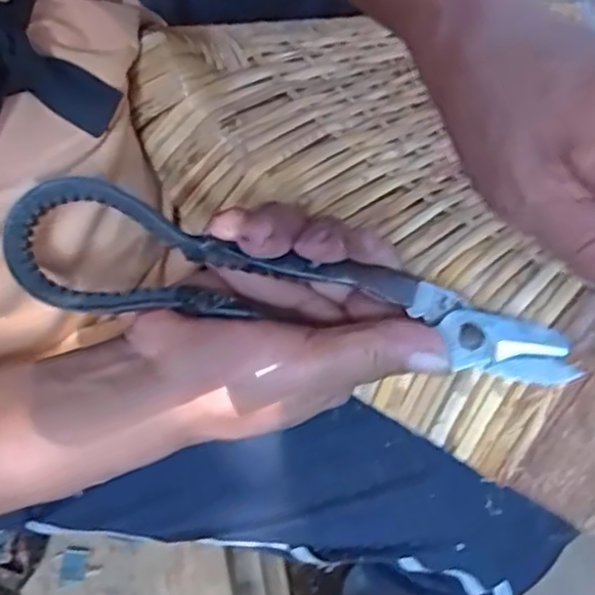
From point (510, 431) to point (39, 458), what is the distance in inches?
7.61

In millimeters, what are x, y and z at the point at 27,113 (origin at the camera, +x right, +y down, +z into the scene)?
(-119, -81, 309)

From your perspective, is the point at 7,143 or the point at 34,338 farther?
the point at 34,338

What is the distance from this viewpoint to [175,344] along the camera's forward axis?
0.893 ft

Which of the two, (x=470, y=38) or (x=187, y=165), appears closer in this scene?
(x=470, y=38)

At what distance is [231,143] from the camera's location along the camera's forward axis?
1.128 ft

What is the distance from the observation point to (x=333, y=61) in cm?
42.6

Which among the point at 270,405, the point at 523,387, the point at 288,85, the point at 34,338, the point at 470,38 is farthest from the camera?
the point at 288,85

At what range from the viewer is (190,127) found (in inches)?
13.66

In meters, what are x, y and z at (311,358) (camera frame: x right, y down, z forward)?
(0.005, 0.023, 0.261)

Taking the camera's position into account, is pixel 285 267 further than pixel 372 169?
No

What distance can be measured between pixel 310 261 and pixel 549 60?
0.393 feet

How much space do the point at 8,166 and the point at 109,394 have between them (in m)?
0.114

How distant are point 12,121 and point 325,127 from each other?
0.509 ft

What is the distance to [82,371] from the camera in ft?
0.898

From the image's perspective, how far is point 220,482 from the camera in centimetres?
36.3

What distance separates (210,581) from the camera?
467mm

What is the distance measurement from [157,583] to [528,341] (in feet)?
1.024

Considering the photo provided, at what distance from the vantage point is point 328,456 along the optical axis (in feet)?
1.168

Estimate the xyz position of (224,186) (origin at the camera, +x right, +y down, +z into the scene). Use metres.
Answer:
(-0.036, -0.055, 0.350)

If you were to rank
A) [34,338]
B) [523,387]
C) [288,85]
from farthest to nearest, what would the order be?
1. [288,85]
2. [34,338]
3. [523,387]

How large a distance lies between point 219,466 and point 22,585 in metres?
0.193

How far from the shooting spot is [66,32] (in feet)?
1.053
